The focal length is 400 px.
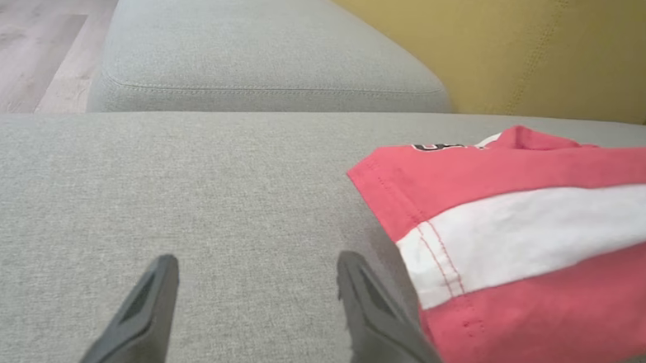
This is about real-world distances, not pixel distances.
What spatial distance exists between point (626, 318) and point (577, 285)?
0.024m

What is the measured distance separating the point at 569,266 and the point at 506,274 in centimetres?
2.9

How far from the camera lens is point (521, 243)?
0.562 feet

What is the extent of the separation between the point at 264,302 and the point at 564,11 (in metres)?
0.604

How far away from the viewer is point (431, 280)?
161 mm

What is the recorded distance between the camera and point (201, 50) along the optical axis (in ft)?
1.917

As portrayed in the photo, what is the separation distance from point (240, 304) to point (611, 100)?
70.7cm

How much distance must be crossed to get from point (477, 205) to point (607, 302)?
6.1cm

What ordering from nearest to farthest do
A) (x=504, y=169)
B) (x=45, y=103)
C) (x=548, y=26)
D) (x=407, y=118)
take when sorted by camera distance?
1. (x=504, y=169)
2. (x=407, y=118)
3. (x=548, y=26)
4. (x=45, y=103)

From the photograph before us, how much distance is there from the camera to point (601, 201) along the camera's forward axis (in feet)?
0.623

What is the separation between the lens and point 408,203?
7.88 inches

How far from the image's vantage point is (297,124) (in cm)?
38.3

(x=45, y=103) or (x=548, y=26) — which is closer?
(x=548, y=26)

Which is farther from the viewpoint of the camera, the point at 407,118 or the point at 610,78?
the point at 610,78

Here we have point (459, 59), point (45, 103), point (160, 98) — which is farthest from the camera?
point (45, 103)

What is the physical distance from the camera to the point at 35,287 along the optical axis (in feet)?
0.558

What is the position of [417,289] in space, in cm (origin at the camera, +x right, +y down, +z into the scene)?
(3.6, 4.2, 16.0)

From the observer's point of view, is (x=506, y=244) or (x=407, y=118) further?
(x=407, y=118)

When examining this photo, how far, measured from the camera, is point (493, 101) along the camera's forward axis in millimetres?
688

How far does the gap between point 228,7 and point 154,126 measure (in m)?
0.512

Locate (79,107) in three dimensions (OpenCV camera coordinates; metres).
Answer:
(-0.722, -0.227, 1.133)

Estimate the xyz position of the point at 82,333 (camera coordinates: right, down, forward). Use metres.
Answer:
(-0.104, 0.066, 0.156)

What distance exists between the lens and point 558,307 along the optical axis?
0.163 m
